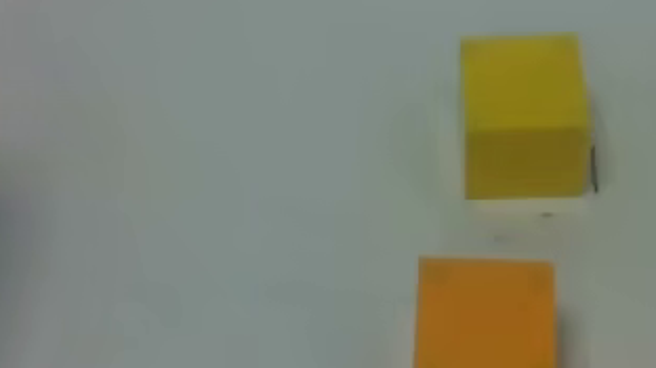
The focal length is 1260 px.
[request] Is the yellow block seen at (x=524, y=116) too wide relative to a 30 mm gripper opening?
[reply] Yes.
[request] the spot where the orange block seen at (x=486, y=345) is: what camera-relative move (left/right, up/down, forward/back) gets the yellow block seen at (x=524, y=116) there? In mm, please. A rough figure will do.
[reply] Left 16 mm, then down 67 mm, then back 48 mm.
